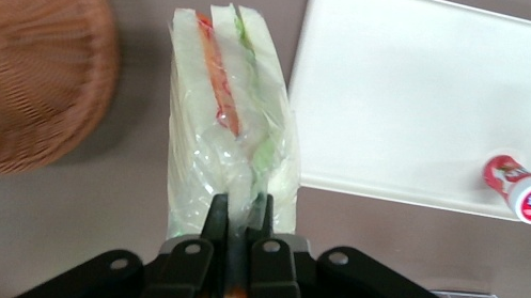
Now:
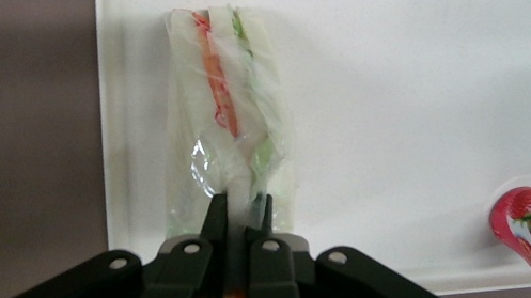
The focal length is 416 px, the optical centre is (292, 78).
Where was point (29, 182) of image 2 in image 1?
hidden
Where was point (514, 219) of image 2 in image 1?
[496, 169]
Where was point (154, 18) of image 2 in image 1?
[328, 25]
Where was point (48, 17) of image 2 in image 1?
[280, 17]
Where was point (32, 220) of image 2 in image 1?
hidden
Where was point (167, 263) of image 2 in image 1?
on the gripper
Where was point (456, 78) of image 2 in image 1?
[474, 82]
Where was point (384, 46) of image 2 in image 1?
[437, 58]
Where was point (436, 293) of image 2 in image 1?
[444, 210]
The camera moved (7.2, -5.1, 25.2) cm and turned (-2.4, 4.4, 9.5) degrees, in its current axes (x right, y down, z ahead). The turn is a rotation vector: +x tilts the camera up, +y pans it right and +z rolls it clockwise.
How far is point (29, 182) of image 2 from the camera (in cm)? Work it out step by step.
Same point in image 1: hidden, so can't triangulate
Estimated depth ≈ 25.5 cm
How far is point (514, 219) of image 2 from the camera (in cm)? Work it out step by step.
Same point in image 1: (496, 169)
Lens distortion: small
Without the rotation = (496, 169) rotated by (2.4, -4.4, -9.5) degrees = (467, 117)
Disparity in y = 117 - 219 = -102 px
Pixels from centre = 117 - 78 = 39 px
Depth = (focal length × move down - pixels from centre × move ahead) / disparity = (416 × (-5.1) - 39 × 25.2) / (-102) = (-2121.6 - 982.8) / (-102) = -3104.4 / (-102) = 30.4 cm
